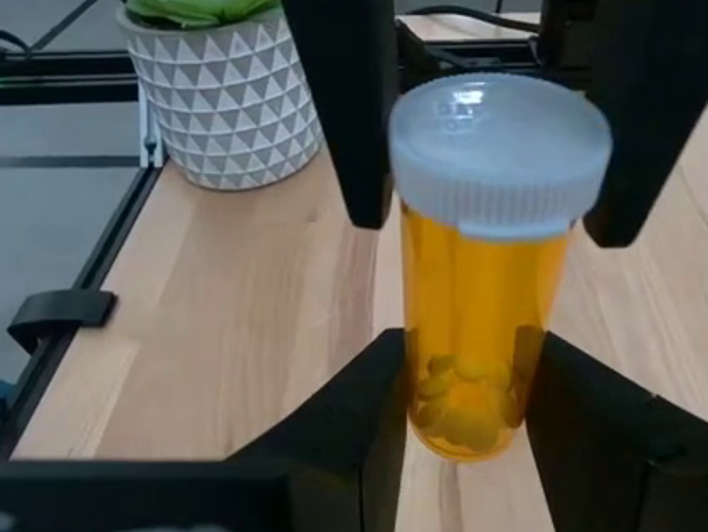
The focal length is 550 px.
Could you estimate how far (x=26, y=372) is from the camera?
13.20 inches

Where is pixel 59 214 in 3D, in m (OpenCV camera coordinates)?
(-0.913, -0.161, 1.790)

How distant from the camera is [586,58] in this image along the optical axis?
47.8 cm

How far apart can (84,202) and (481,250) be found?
1972mm

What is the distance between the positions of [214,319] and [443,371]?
0.930 feet

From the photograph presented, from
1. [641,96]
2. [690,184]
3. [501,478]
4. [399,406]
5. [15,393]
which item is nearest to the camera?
[641,96]

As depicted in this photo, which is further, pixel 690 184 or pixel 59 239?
pixel 59 239

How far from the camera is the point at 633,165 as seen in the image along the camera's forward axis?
61 mm

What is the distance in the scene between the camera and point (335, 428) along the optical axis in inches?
2.61

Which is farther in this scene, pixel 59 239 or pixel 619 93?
pixel 59 239

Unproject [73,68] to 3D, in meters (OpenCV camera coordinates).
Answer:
(-0.279, -0.198, 0.569)

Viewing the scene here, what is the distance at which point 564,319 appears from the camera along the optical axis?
0.320m

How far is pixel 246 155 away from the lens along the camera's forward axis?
0.408m

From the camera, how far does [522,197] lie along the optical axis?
0.056 m

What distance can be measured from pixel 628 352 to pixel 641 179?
273mm

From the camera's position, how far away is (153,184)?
0.452 m

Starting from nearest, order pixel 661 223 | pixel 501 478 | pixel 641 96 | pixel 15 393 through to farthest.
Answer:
1. pixel 641 96
2. pixel 501 478
3. pixel 15 393
4. pixel 661 223

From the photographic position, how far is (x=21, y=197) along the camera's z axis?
187.3cm

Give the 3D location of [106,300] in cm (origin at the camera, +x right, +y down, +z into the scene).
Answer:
(-15.4, 2.1, 35.8)

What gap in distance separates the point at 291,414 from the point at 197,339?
0.282 m

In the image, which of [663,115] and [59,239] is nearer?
[663,115]

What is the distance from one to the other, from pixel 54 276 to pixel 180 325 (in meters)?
1.439

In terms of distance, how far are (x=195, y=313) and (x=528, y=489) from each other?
0.721 feet
